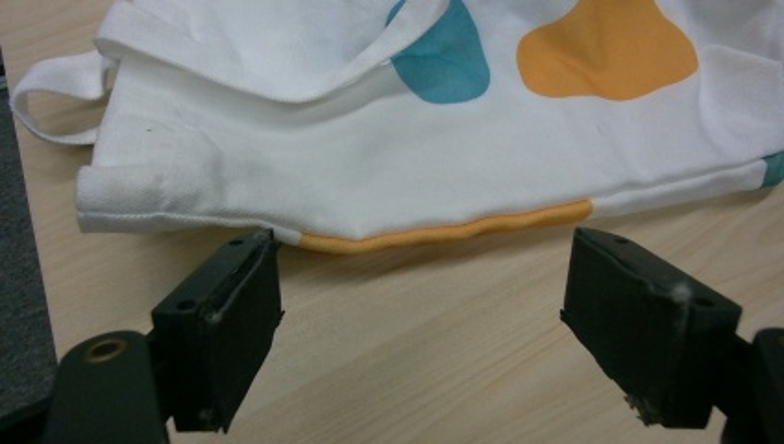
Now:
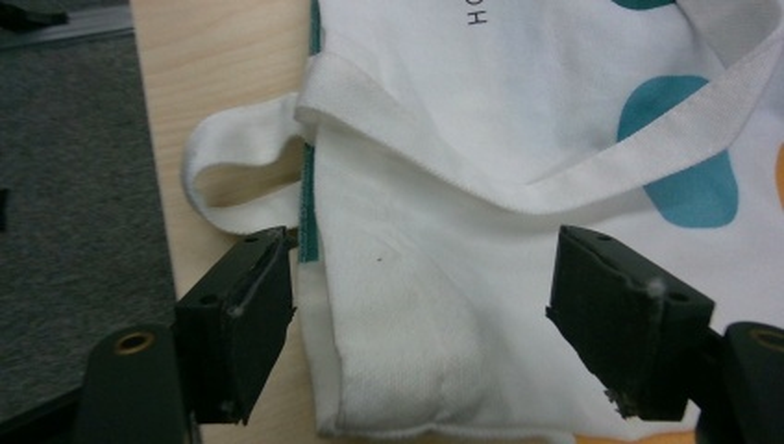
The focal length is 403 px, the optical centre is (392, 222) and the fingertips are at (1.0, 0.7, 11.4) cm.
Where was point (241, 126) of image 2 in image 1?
[68, 69]
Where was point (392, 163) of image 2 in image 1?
[188, 81]
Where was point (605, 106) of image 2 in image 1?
[372, 23]
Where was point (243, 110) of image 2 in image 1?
[69, 58]
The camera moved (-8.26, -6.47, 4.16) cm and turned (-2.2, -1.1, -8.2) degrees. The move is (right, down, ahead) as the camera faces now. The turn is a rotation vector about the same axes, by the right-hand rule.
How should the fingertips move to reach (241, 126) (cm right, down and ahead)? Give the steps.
Same point in image 1: (68, 69)
Lens distortion: small
Corrected for the turn = (68, 69) rotated by (2.2, 1.1, 8.2) degrees = (101, 9)
Disparity in x = 101 - 241 = -140 px
Pixels from centre = 101 - 392 = -291 px
Depth = (focal length × move right - pixels from centre × move ahead) / disparity = (403 × (-8.26) - (-291) × 4.16) / (-140) = (-3328.78 - (-1210.56)) / (-140) = -2118.22 / (-140) = 15.1 cm
Right of the camera = (x - centre x) × depth / focal length = (241 - 392) × 15.1 / 403 = -5.7 cm
Down from the camera = (y - centre y) × depth / focal length = (126 - 222) × 15.1 / 403 = -3.6 cm
Offset = (right, down, depth) - fingertips = (-5.7, -3.6, 15.1) - (1.0, 0.7, 11.4) = (-6.7, -4.3, 3.7) cm
Would closing now pinch that exact spot? no
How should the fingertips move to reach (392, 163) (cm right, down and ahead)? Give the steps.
Same point in image 1: (188, 81)
Lens distortion: small
Corrected for the turn = (188, 81) rotated by (2.2, 1.1, 8.2) degrees = (218, 37)
Disparity in x = 218 - 392 = -174 px
Pixels from centre = 218 - 392 = -174 px
Depth = (focal length × move right - pixels from centre × move ahead) / disparity = (403 × (-8.26) - (-174) × 4.16) / (-174) = (-3328.78 - (-723.84)) / (-174) = -2604.94 / (-174) = 15.0 cm
Right of the camera = (x - centre x) × depth / focal length = (392 - 392) × 15.0 / 403 = 0.0 cm
Down from the camera = (y - centre y) × depth / focal length = (163 - 222) × 15.0 / 403 = -2.2 cm
Offset = (right, down, depth) - fingertips = (0.0, -2.2, 15.0) - (1.0, 0.7, 11.4) = (-1.0, -2.9, 3.6) cm
Would closing now pinch that exact spot? no
